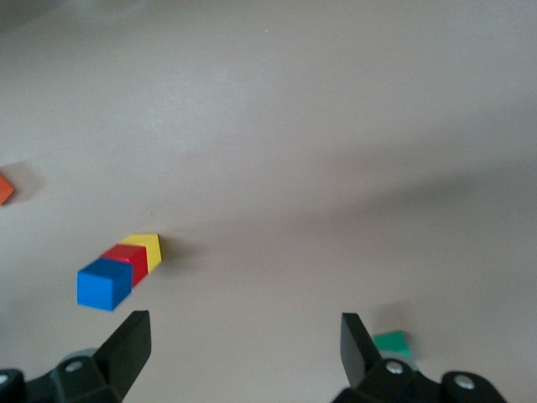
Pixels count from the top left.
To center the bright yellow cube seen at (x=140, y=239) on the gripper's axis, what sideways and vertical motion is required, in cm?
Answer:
19.7 cm to the left and 4.2 cm down.
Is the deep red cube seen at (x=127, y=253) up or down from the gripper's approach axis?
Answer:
Down.
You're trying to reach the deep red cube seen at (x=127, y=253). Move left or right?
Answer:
Left.
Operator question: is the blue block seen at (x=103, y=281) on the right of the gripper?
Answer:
Nope.
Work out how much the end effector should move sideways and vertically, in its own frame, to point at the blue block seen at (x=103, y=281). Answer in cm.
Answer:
19.7 cm to the left and 6.7 cm down.
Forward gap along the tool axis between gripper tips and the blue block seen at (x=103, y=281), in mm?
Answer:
238 mm.
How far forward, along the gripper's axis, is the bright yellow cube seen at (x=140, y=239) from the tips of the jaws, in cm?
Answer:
36.2 cm.
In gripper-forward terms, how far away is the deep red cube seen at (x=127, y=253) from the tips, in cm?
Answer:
30.5 cm.
